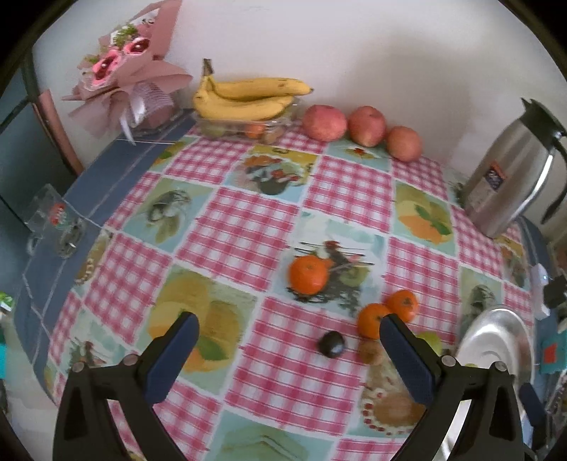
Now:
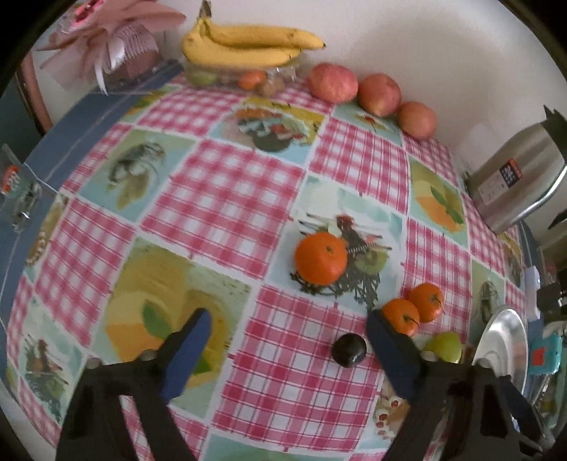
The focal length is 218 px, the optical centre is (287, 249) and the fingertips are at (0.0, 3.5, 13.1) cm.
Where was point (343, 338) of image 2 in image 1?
[326, 335]
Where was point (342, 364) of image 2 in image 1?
[326, 356]
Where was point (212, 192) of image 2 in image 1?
[227, 230]
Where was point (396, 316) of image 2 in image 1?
[369, 317]
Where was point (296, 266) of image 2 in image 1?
[290, 282]
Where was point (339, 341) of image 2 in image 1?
[323, 338]
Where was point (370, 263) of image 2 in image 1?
[353, 277]
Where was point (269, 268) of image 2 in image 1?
[271, 283]
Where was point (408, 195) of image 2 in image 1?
[391, 216]
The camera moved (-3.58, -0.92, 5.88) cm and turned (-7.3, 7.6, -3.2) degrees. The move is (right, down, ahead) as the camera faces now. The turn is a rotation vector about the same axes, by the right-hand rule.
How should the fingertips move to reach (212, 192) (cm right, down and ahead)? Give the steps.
In image 1: (227, 230)
Lens distortion: too large to triangulate
Estimated depth ~ 18.9 cm
Right of the camera ~ -7.0 cm
Down from the camera ~ -5.3 cm
Offset = (right, down, depth) - fingertips = (-7.0, -5.3, 18.9) - (0.0, 3.5, 13.1) = (-7.0, -8.8, 5.8) cm
Between the fingers? no
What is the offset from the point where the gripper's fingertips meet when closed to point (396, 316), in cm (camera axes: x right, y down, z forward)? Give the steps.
In image 1: (369, 317)
Lens distortion: too large to triangulate
Estimated depth ~ 14.9 cm
Right of the camera ~ 8.5 cm
Down from the camera ~ 5.2 cm
Offset = (right, down, depth) - fingertips = (8.5, 5.2, 14.9) - (0.0, 3.5, 13.1) = (8.5, 1.7, 1.8) cm
Between the fingers? no
